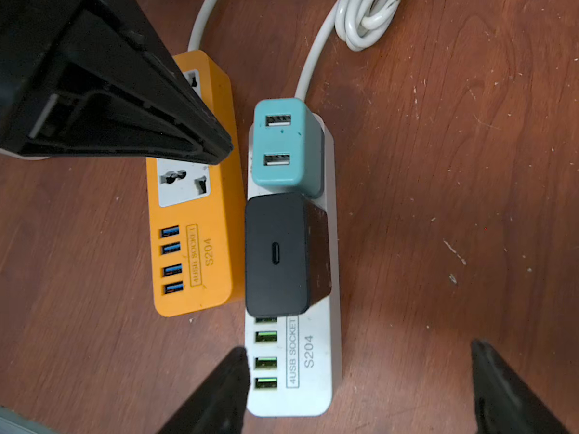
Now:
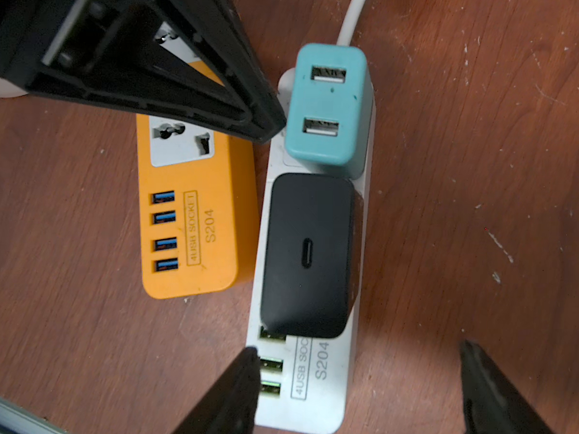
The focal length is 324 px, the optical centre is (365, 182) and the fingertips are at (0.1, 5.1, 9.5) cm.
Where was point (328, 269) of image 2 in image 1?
[292, 262]
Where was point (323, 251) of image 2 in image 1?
[288, 250]
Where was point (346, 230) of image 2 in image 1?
[302, 230]
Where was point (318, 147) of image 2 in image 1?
[277, 174]
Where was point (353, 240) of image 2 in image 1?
[309, 238]
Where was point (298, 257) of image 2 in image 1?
[269, 257]
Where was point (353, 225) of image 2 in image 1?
[308, 227]
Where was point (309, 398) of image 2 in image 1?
[301, 385]
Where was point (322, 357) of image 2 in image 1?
[308, 348]
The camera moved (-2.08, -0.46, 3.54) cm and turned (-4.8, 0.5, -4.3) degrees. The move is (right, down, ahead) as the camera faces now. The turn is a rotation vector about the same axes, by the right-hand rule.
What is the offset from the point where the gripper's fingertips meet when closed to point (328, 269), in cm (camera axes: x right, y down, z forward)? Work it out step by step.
Match in image 1: (292, 262)
Lens distortion: small
Without the rotation = (292, 262) rotated by (4.8, -0.5, 4.3) degrees = (286, 228)
Parallax in x = 286 − 328 = -42 px
Pixels from centre = 286 − 365 = -79 px
Depth = (focal length × move right − pixels from centre × move ahead) / parallax = (324 × (-2.08) − (-79) × 3.54) / (-42) = (-673.92 − (-279.66)) / (-42) = -394.26 / (-42) = 9.4 cm
Right of the camera = (x − centre x) × depth / focal length = (328 − 365) × 9.4 / 324 = -1.1 cm
Down from the camera = (y − centre y) × depth / focal length = (269 − 182) × 9.4 / 324 = 2.5 cm
Offset = (right, down, depth) − fingertips = (-1.1, 2.5, 9.4) − (0.1, 5.1, 9.5) = (-1.2, -2.6, -0.1) cm
Between the fingers? no
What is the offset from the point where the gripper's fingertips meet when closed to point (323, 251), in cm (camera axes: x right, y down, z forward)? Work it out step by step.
Match in image 1: (288, 250)
Lens distortion: small
Without the rotation = (288, 250) rotated by (4.8, -0.5, 4.3) degrees = (282, 216)
Parallax in x = 282 − 323 = -41 px
Pixels from centre = 282 − 365 = -83 px
Depth = (focal length × move right − pixels from centre × move ahead) / parallax = (324 × (-2.08) − (-83) × 3.54) / (-41) = (-673.92 − (-293.82)) / (-41) = -380.1 / (-41) = 9.3 cm
Right of the camera = (x − centre x) × depth / focal length = (323 − 365) × 9.3 / 324 = -1.2 cm
Down from the camera = (y − centre y) × depth / focal length = (251 − 182) × 9.3 / 324 = 2.0 cm
Offset = (right, down, depth) − fingertips = (-1.2, 2.0, 9.3) − (0.1, 5.1, 9.5) = (-1.3, -3.1, -0.2) cm
Between the fingers? no
